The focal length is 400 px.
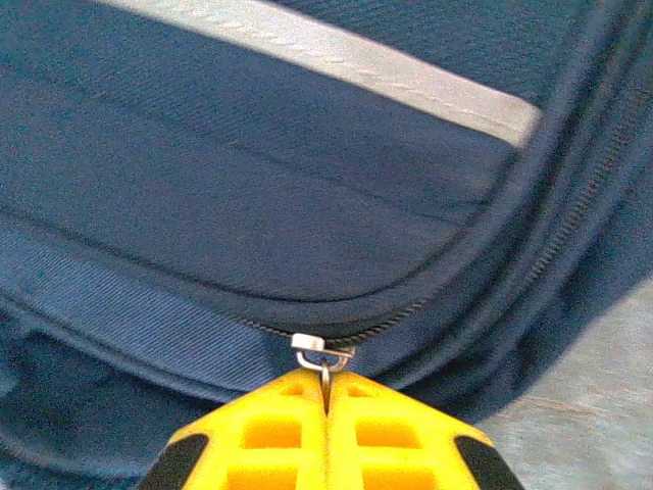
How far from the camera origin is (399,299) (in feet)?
0.298

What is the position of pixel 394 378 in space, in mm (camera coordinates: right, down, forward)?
(16, 34, 100)

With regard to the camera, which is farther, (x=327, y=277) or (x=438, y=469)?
(x=327, y=277)

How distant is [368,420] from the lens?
2.79 inches

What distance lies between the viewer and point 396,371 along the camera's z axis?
0.330ft

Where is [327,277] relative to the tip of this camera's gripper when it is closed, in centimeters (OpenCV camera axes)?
(-0.1, -2.7, 0.0)

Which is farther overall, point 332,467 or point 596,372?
point 596,372

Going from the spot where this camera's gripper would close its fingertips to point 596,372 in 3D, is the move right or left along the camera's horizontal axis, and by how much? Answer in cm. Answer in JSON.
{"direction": "right", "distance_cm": 9.7}

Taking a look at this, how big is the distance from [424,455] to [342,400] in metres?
0.020

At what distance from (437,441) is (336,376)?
0.028 m

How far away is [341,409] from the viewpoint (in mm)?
72

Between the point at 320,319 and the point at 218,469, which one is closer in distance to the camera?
the point at 218,469

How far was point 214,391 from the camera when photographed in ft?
0.345

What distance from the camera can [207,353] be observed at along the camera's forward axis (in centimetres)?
10.3

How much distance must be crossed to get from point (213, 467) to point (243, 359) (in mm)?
46

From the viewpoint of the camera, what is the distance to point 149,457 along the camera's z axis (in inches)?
4.87

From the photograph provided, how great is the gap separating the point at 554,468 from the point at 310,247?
12.9 centimetres

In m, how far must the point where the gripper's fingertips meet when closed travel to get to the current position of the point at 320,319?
0.018

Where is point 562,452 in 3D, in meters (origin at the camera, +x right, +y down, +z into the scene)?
(0.085, 0.077, 0.144)

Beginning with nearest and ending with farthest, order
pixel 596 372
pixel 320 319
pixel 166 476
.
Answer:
pixel 166 476 → pixel 320 319 → pixel 596 372

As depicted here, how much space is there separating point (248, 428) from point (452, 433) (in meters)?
0.035

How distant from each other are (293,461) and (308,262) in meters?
0.046

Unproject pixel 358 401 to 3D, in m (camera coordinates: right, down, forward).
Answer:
(0.005, 0.030, 0.075)

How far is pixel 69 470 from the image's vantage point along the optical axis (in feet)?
0.415

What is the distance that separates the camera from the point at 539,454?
0.146m

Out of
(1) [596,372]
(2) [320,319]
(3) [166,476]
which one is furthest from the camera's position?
(1) [596,372]
